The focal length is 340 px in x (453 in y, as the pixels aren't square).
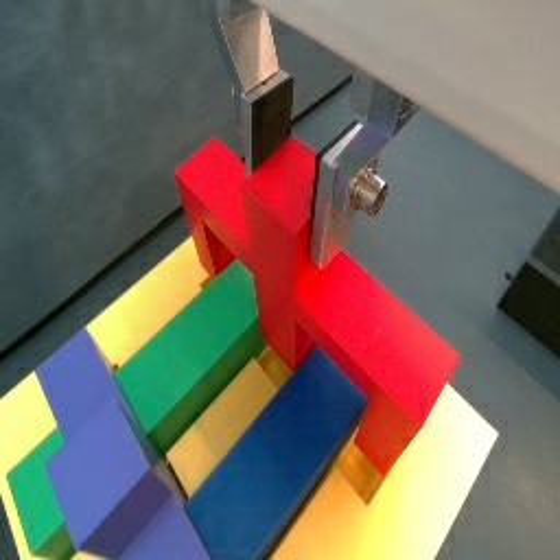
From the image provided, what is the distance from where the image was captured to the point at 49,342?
305mm

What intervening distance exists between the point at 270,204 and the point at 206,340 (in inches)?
3.85

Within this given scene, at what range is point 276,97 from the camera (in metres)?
0.130

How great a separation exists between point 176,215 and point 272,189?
260 millimetres

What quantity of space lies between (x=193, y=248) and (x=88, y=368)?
11.3cm

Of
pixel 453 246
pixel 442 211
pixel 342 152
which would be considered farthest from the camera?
pixel 442 211

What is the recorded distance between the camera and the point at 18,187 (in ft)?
0.965

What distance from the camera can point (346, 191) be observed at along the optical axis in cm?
10.7

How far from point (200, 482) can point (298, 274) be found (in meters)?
0.116

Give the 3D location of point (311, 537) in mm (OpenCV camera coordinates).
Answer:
(20, 102, 182)

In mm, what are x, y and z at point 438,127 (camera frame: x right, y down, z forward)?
(205, -144, 422)

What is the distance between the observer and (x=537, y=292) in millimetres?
269

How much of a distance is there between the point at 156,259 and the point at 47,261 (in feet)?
0.311

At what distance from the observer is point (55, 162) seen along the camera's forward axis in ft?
1.007

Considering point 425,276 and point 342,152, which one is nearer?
point 342,152

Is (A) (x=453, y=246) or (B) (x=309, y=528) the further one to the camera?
(A) (x=453, y=246)

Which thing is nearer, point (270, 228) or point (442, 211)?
point (270, 228)

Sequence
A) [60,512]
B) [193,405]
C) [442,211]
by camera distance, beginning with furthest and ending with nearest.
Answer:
[442,211] > [193,405] > [60,512]

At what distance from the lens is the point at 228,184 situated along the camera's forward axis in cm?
18.2

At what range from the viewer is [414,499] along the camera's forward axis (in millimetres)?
188

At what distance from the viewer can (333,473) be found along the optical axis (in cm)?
19.6

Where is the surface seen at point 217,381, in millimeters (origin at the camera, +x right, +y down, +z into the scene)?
(-35, 47, 215)

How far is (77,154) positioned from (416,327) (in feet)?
1.032
